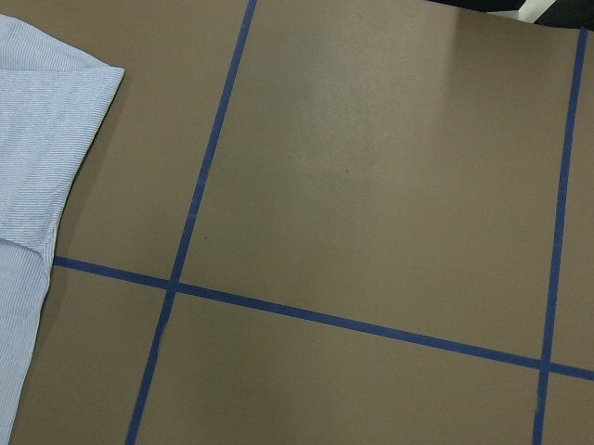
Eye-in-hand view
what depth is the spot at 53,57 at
Roughly 49.9 centimetres
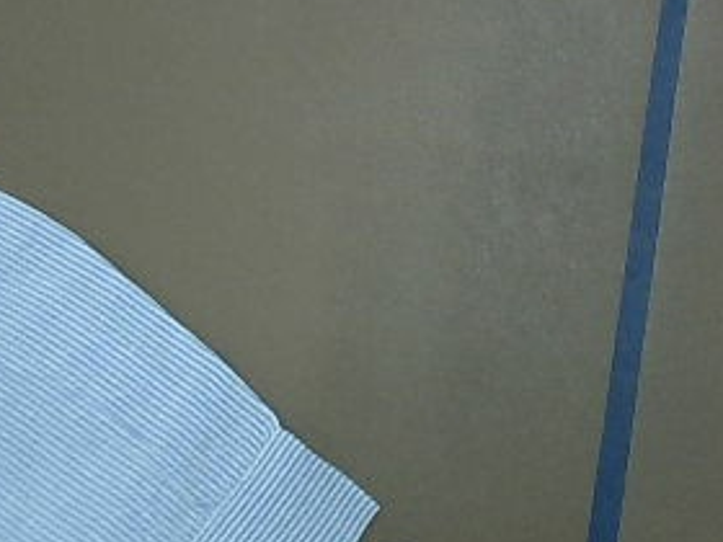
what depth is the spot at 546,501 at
Roughly 39.2 centimetres
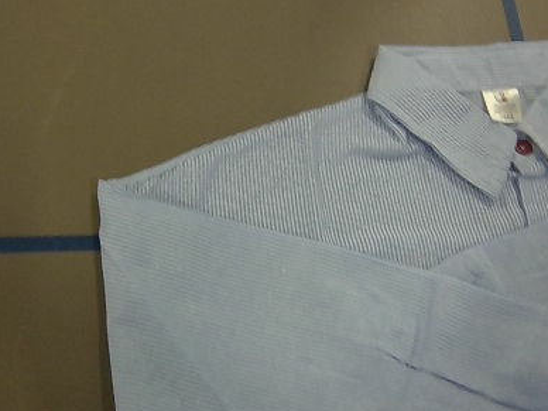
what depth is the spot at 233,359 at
Roughly 37.8 centimetres
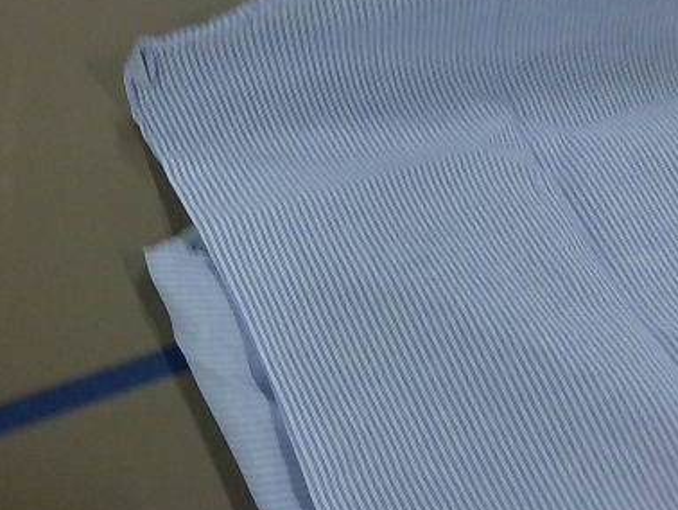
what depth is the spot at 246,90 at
Roughly 26.0 centimetres
